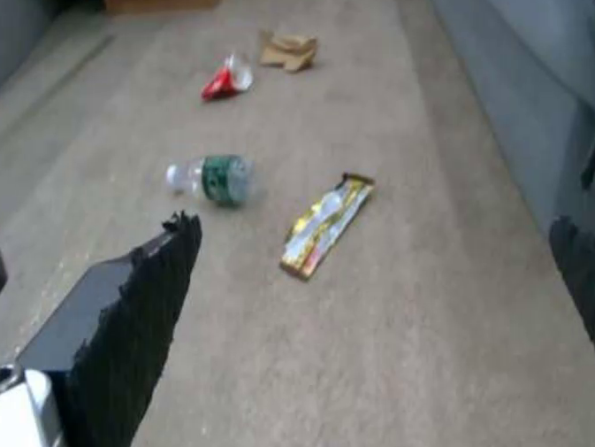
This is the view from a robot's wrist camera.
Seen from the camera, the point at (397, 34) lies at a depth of 127 centimetres.
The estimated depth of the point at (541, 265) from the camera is 58 centimetres.
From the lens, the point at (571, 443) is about 41 centimetres away.
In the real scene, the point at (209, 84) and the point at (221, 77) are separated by 4 centimetres, point to point.
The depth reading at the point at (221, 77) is 106 centimetres.
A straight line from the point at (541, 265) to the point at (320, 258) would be 32 centimetres long.
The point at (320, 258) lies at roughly 64 centimetres from the camera.
